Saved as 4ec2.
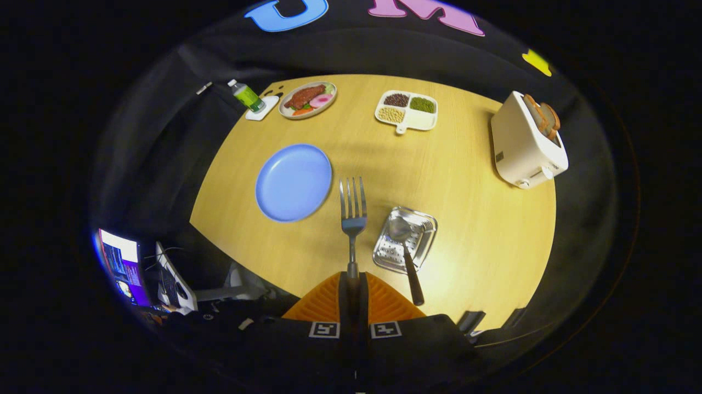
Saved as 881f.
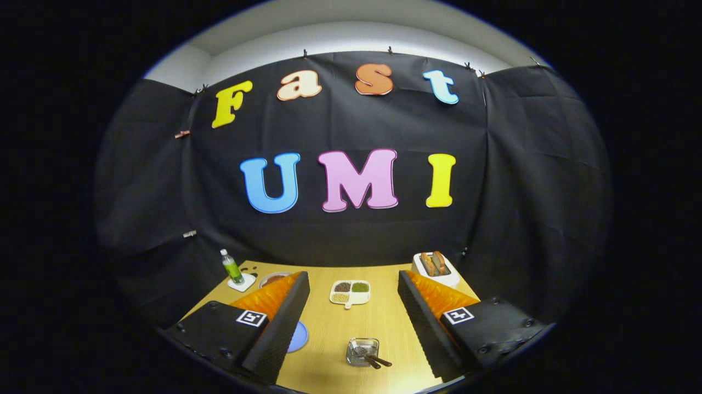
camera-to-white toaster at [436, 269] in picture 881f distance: 51.1cm
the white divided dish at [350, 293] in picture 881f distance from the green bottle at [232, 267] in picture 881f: 53.5cm
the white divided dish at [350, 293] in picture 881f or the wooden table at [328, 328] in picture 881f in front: the wooden table
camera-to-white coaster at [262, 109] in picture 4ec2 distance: 52.3cm
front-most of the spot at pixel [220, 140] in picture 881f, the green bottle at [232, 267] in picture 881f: the green bottle at [232, 267] in picture 881f
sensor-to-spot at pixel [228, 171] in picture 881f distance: 78.7cm
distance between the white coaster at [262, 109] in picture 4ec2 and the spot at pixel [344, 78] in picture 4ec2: 33.6cm
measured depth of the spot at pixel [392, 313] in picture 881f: 50.0cm
